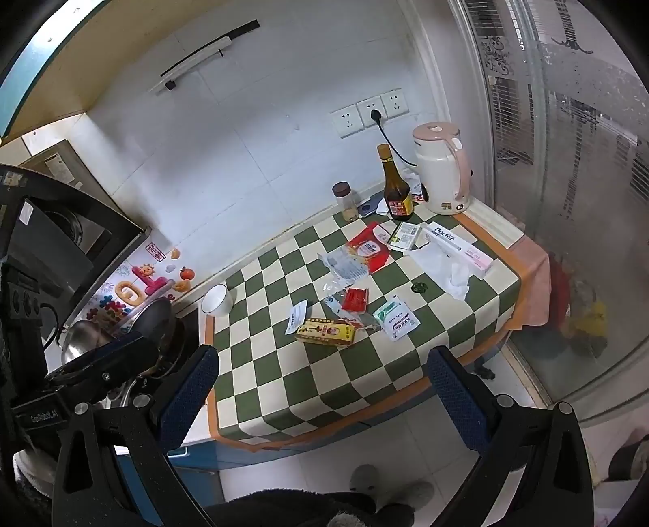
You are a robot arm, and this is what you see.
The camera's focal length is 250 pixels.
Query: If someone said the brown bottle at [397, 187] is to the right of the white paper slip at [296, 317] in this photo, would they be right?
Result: Yes
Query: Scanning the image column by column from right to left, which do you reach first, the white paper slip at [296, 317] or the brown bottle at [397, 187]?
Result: The brown bottle
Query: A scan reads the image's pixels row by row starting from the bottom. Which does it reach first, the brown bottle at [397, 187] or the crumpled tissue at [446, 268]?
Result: The crumpled tissue
